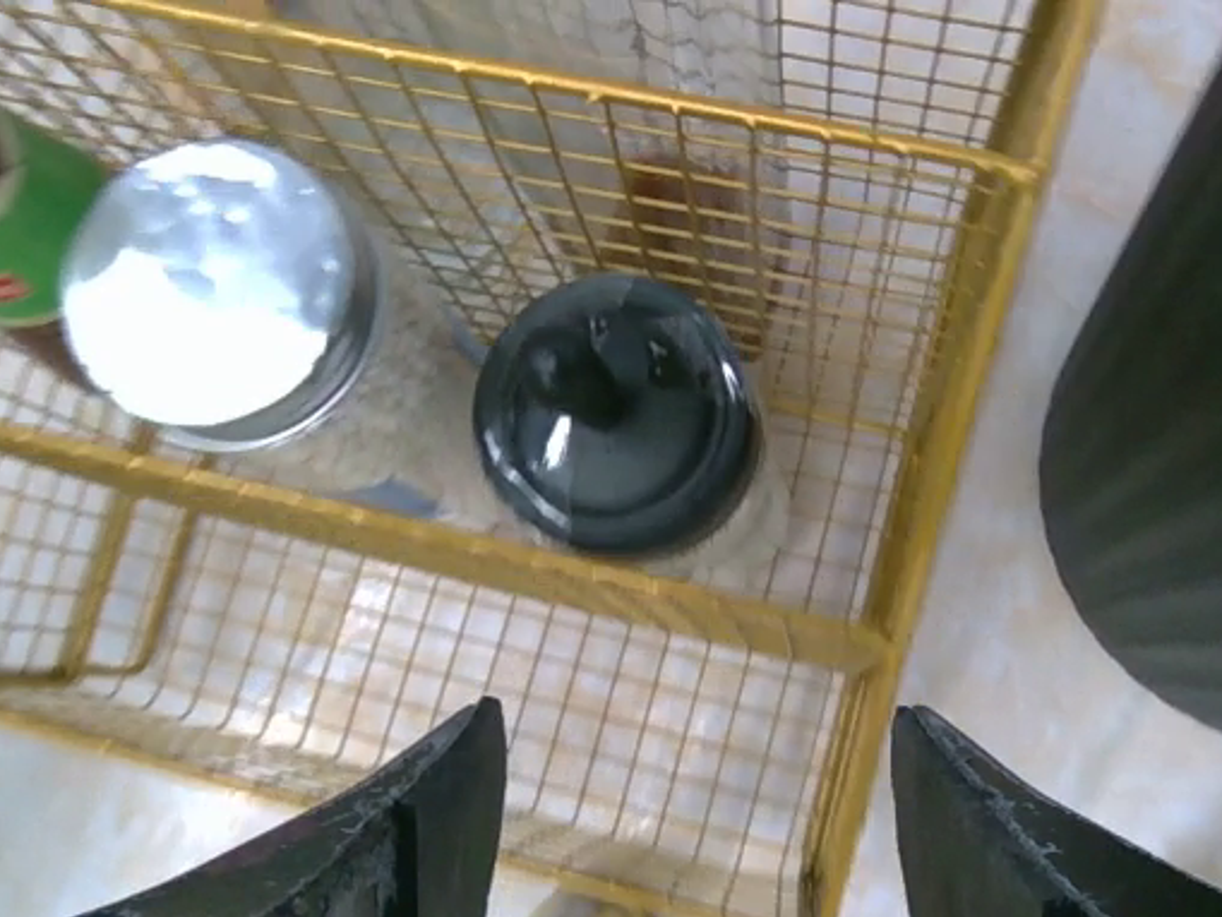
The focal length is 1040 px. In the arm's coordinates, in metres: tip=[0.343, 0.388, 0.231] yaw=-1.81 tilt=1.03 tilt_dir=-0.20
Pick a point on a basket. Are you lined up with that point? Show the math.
Basket: at (226, 625)
Where the gripper would land if it went straight down: (754, 738)
Error right in the image ≈ -0.193 m
Error up in the image ≈ 0.040 m
Image right, in the arm's axes = (cos(yaw), sin(yaw)) = (cos(-1.81), sin(-1.81)) = (-0.237, -0.972)
Image up, in the arm's axes = (-sin(yaw), cos(yaw)) = (0.972, -0.237)
Move = error right × image right + error up × image up = -0.193 × (-0.237, -0.972) + 0.040 × (0.972, -0.237) = (0.085, 0.178) m
Target = tip + move = (0.343, 0.388) + (0.085, 0.178) = (0.428, 0.566) m
Distance to move = √(0.085² + 0.178²) = 0.197 m
Lined up (within 0.02 m)? 0.197 ≥ 0.02, so no
